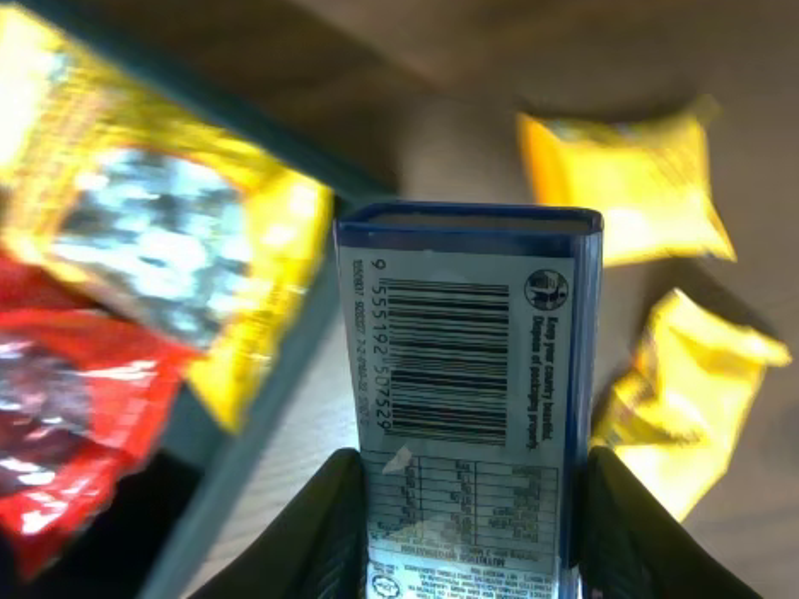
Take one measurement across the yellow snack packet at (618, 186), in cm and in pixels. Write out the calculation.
True size ≈ 6.6 cm
Edge pixels: (534, 193), (708, 180)
Apparent size = sqrt((708 - 534)^2 + (193 - 180)^2) = 174 px
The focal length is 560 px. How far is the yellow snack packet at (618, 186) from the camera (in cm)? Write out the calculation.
Distance = focal length * true size / apparent size = 560 * 6.6 / 174 = 21.2 cm
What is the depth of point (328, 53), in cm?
22.7
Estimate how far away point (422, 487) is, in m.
0.09
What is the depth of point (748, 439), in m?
0.25
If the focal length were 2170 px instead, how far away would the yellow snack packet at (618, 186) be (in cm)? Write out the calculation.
Distance = focal length * true size / apparent size = 2170 * 6.6 / 174 = 82.3 cm
